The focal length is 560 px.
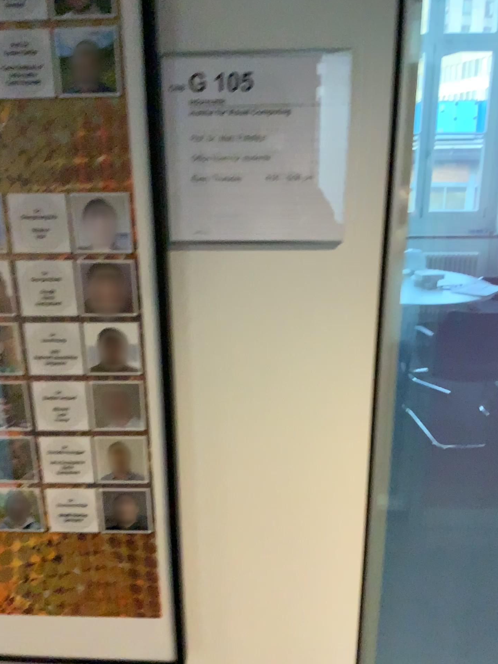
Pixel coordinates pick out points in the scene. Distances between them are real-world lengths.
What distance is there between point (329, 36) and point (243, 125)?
133 millimetres

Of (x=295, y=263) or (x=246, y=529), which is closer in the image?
(x=295, y=263)

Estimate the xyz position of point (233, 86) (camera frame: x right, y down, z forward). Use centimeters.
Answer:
(-2, -28, 63)

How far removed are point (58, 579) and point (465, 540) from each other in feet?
6.96

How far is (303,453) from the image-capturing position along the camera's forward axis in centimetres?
78

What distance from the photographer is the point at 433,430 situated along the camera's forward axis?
343 centimetres

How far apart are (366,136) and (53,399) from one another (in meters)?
0.52

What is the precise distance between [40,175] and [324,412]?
47 cm

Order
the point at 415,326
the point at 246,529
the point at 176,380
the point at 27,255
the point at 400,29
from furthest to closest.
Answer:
the point at 415,326 → the point at 246,529 → the point at 176,380 → the point at 27,255 → the point at 400,29

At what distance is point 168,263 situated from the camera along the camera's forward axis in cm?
71

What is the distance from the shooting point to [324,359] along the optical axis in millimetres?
736

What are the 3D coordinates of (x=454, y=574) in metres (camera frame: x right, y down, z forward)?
(0.83, 0.98, 2.28)

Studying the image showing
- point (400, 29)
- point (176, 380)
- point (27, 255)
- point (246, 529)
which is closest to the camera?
point (400, 29)

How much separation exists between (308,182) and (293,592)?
60 centimetres

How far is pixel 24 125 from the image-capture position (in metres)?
0.64

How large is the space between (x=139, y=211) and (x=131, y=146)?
7 cm

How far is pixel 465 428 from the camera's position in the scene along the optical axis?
11.3ft

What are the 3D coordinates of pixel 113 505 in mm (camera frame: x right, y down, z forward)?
(-190, 244, 786)

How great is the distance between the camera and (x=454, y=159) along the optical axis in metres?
2.10

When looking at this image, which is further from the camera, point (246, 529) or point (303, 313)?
point (246, 529)

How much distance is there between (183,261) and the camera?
2.31 ft

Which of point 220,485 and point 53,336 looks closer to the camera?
point 53,336

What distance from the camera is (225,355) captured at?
0.74 meters
